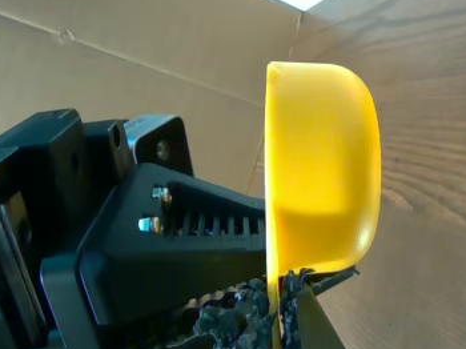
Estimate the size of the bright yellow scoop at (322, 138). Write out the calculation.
True size ≈ 5.0 cm
Endpoints: (322, 64), (322, 271)
Apparent size = 271 − 64 = 207 px
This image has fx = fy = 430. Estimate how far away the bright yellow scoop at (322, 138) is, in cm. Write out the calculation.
Distance = focal length × true size / apparent size = 430 × 5.0 / 207 = 10.4 cm
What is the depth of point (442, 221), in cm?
38.8
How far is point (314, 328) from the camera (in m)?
0.072
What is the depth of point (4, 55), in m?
0.757
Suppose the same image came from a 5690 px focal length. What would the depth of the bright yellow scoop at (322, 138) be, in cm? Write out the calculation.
Distance = focal length × true size / apparent size = 5690 × 5.0 / 207 = 137.4 cm
